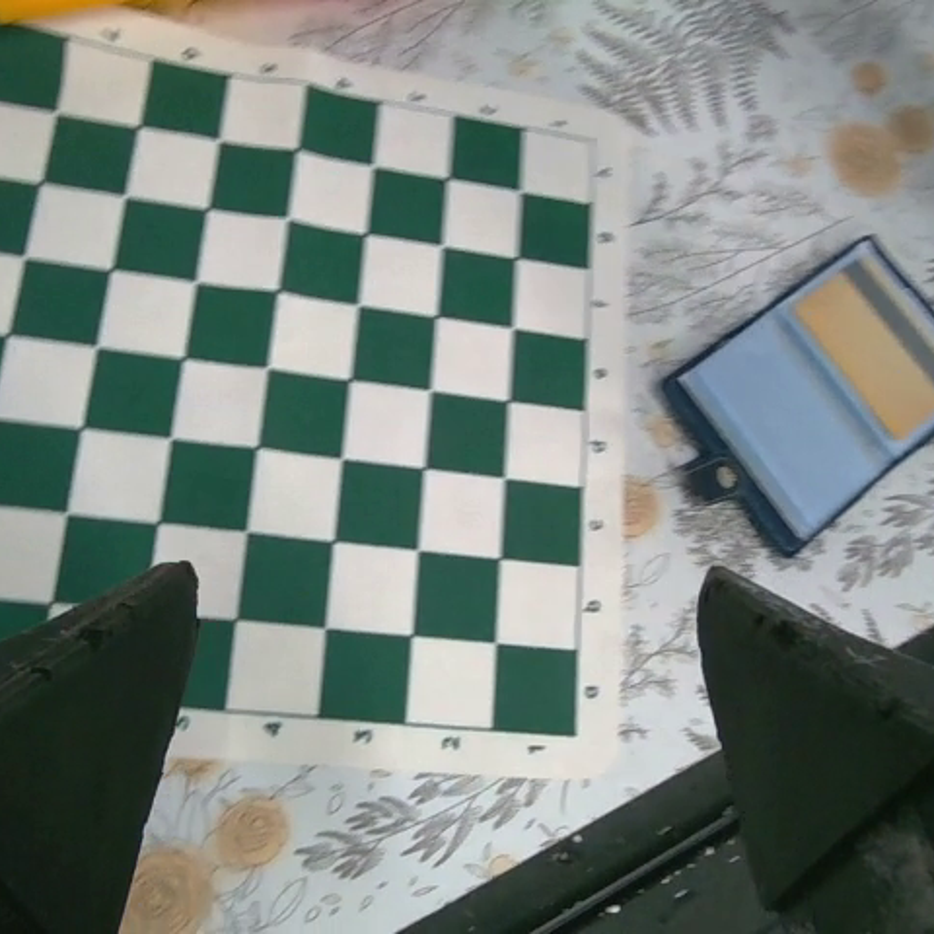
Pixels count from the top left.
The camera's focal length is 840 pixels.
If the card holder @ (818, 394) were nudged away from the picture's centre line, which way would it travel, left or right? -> right
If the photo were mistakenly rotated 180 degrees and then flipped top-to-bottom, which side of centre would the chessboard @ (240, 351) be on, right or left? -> right
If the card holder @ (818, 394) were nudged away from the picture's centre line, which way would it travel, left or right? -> right
